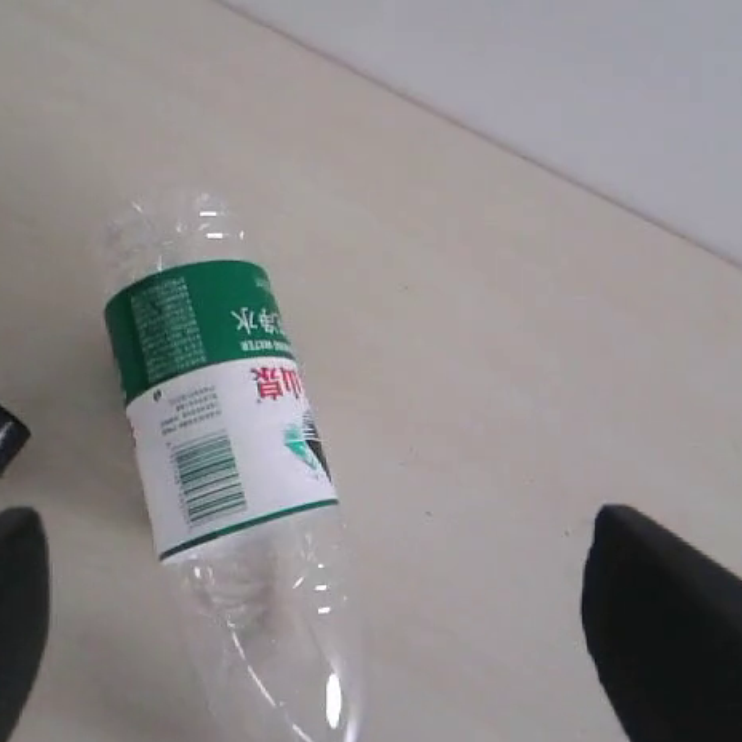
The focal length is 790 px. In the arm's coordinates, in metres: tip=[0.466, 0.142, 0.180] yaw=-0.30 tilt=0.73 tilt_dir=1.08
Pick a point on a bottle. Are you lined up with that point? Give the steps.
Bottle: at (229, 451)
Spot straight below the gripper: (229, 610)
Gap right in the picture ≈ -0.007 m
Gap up in the picture ≈ 0.044 m
Picture right, in the arm's axes = (cos(yaw), sin(yaw)) = (cos(-0.30), sin(-0.30)) = (0.955, -0.296)
Picture up, in the arm's axes = (-sin(yaw), cos(yaw)) = (0.296, 0.955)
Move = gap right * picture right + gap up * picture up = -0.007 * (0.955, -0.296) + 0.044 * (0.296, 0.955) = (0.006, 0.044) m
Target = tip + move = (0.466, 0.142) + (0.006, 0.044) = (0.472, 0.186) m
Distance to move = sqrt(0.006^2 + 0.044^2) = 0.044 m
Lined up (within 0.02 m)? 0.044 >= 0.02, so no
